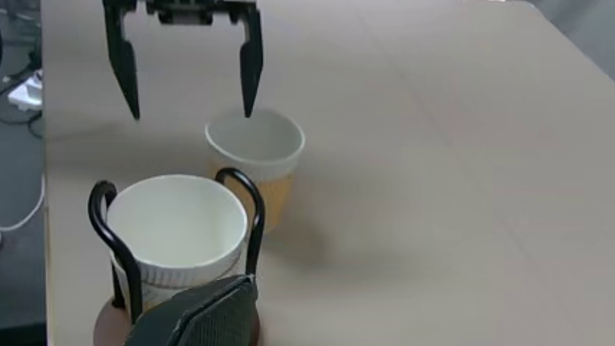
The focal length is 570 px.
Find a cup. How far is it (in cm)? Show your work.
Pixel: (176, 228)
Endpoints: (112, 253), (264, 210)
Size in the image = sqrt((264 - 112)^2 + (253 - 210)^2) = 158 px
Actual size: about 8.2 cm
Distance from the camera = focal length * actual size / size in the image = 570 * 8.2 / 158 = 29.6 cm
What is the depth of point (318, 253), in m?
0.46
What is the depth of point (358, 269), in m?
0.46
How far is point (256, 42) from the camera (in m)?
0.40
